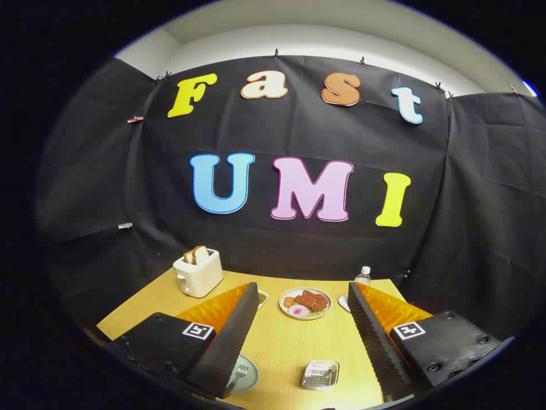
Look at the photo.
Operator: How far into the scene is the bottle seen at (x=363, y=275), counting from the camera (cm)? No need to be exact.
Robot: Depth: 52 centimeters.
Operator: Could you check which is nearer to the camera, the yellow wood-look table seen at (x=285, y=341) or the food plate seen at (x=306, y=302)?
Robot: That's the yellow wood-look table.
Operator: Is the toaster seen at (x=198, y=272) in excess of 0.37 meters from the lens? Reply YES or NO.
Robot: YES
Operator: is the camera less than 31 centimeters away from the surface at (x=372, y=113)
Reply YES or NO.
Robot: NO
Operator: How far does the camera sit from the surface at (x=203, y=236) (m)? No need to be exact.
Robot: About 0.94 meters from the camera.
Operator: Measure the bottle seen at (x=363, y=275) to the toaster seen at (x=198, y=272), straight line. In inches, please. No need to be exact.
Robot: approx 24 inches
